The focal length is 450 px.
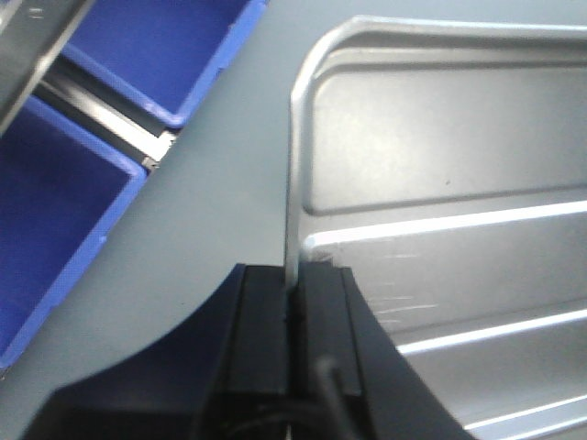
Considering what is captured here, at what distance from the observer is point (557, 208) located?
179 mm

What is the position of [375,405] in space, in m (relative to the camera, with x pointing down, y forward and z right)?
(0.030, 0.066, 0.013)

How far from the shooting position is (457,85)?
15.9 cm

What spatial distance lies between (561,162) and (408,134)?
0.068 metres

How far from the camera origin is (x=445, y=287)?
17.1 centimetres

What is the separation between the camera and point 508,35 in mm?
150

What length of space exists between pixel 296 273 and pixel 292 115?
43 mm

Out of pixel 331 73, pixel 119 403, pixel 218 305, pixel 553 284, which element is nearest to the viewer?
pixel 119 403

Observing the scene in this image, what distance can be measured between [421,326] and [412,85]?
88 mm

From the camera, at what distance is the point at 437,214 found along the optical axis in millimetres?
165

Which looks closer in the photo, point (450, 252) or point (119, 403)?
point (119, 403)

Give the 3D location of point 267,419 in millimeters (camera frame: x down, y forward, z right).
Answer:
(36, 75, -2)

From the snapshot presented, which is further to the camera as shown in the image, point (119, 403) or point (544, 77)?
point (544, 77)

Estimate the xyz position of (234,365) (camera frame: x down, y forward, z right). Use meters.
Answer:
(0.029, 0.079, -0.008)

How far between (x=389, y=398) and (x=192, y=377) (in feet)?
0.097

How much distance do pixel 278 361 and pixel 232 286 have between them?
28 millimetres

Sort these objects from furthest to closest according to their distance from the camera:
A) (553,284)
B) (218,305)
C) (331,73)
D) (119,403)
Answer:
(553,284), (331,73), (218,305), (119,403)

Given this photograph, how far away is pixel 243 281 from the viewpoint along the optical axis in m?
0.111

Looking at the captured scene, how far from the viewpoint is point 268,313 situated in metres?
0.097

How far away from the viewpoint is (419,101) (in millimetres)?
155

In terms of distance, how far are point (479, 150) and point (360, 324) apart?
102 millimetres

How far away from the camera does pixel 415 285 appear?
167 mm
